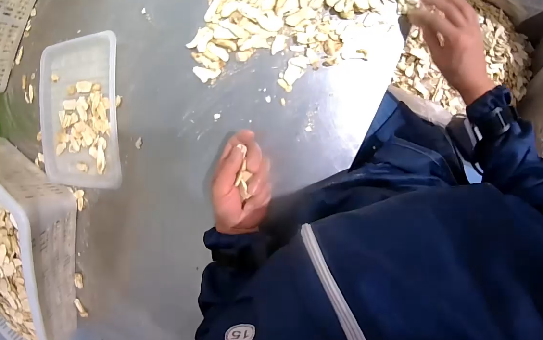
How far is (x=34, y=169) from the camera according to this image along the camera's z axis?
44.6 centimetres

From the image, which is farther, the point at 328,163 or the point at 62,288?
the point at 62,288

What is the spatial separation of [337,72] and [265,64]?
0.344ft

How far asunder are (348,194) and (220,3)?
337mm

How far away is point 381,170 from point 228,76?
259 millimetres

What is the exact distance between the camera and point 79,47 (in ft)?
1.379

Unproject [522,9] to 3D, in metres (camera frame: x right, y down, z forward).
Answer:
(0.595, -0.344, 0.430)

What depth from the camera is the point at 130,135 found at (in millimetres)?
452

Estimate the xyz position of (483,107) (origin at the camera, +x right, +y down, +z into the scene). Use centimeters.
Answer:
(27.7, -6.8, 30.9)

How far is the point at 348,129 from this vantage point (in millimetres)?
413

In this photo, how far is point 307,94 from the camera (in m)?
0.407

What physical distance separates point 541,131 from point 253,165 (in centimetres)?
59.2

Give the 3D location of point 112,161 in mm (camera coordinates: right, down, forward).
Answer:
(-266, -4, 448)

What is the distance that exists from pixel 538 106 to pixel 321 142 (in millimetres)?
560

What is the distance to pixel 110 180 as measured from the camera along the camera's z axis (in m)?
0.465

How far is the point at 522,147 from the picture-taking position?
0.911 ft

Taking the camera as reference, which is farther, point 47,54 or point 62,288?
point 62,288

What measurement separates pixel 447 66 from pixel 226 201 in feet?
1.156

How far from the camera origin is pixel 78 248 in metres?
0.512

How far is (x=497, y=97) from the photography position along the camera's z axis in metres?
0.297
